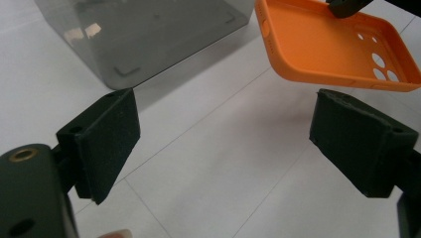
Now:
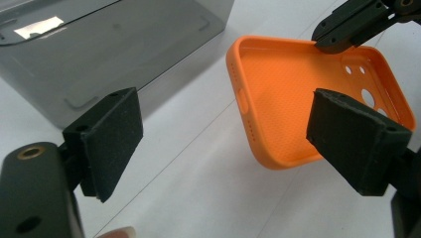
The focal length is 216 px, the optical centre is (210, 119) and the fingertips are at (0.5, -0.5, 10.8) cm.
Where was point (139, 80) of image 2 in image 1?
[177, 55]
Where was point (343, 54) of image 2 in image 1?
[354, 21]
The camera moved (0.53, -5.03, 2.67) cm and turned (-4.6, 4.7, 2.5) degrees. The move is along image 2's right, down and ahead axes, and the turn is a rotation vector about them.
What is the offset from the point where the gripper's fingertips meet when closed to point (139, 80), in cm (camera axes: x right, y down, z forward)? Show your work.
Match in image 1: (177, 55)
Lens distortion: small
Corrected for the turn = (177, 55) rotated by (4.6, -4.7, -2.5) degrees = (154, 36)
Shift in y = 36 - 80 = -44 px
Pixels from centre = 36 - 119 = -83 px
Depth = (focal length × move down - pixels from centre × move ahead) / shift = (216 × (-5.03) - (-83) × 2.67) / (-44) = (-1086.48 - (-221.61)) / (-44) = -864.87 / (-44) = 19.7 cm
Right of the camera = (x - centre x) × depth / focal length = (139 - 210) × 19.7 / 216 = -6.5 cm
Down from the camera = (y - centre y) × depth / focal length = (80 - 119) × 19.7 / 216 = -3.6 cm
From the fingertips = (right, down, depth) - fingertips = (-6.5, -3.6, 19.7) - (0.5, -0.5, 10.8) = (-7.0, -3.1, 8.9) cm
Between the fingers? no
